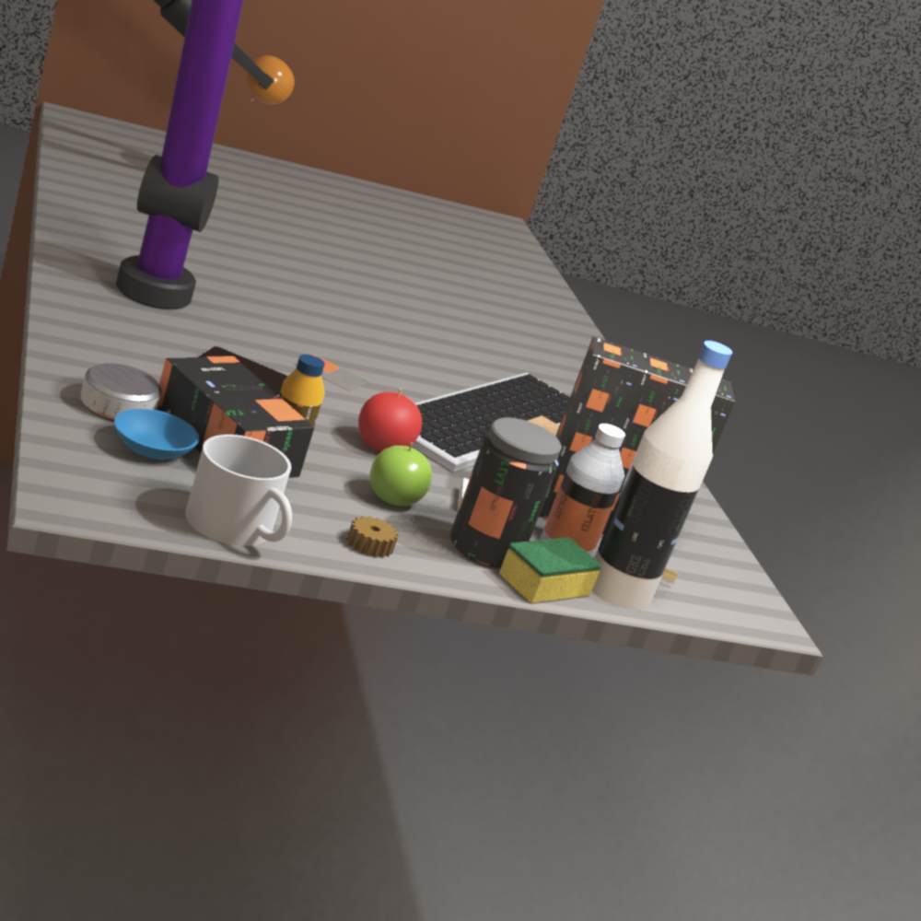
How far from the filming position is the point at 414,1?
2.762 m

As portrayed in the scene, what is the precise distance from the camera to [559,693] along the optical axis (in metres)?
2.912

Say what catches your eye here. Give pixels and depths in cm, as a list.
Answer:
- card (341, 377): 205.8 cm
- gear (372, 537): 165.7 cm

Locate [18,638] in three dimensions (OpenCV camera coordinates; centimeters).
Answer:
(-70.4, 28.4, 255.2)

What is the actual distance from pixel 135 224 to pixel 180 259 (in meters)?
0.285

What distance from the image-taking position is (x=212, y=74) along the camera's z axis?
6.327 ft

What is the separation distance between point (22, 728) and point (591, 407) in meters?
1.065

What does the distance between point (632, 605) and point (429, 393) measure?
19.51 inches

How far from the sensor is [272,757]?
8.145 ft

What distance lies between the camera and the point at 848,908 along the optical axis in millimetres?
2601

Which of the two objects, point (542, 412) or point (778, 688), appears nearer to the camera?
point (542, 412)

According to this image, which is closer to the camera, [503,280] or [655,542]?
[655,542]

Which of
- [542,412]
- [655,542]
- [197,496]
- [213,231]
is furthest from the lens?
[213,231]

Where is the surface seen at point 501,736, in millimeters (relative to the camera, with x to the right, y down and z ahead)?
(70, 471, 2732)

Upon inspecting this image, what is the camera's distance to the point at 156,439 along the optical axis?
1.737 metres

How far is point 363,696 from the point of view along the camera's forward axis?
2708mm

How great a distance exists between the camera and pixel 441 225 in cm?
279.8

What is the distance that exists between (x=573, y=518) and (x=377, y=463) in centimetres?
22.6
